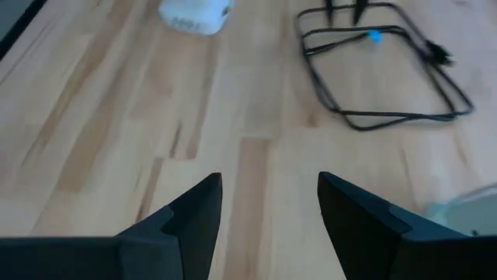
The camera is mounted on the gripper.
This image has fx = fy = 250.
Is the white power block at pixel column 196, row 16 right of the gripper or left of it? left
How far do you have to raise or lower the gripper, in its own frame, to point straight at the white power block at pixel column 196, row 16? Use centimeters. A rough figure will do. up by 9
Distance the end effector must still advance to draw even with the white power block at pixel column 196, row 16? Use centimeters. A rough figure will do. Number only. 27
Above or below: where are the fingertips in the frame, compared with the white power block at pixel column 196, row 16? below
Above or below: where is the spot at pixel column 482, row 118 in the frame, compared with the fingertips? above
